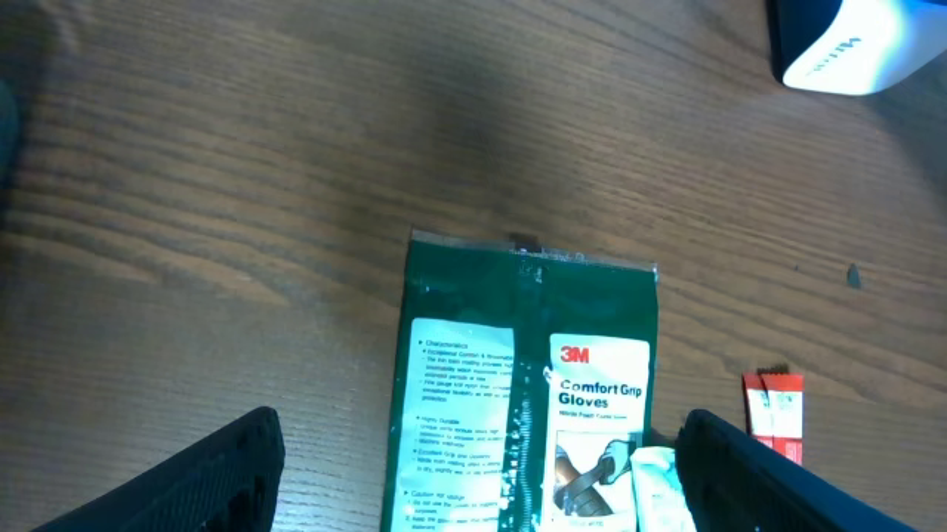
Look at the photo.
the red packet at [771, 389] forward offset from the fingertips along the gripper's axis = 14.4 cm
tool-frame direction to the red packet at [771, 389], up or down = down
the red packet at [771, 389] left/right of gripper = right
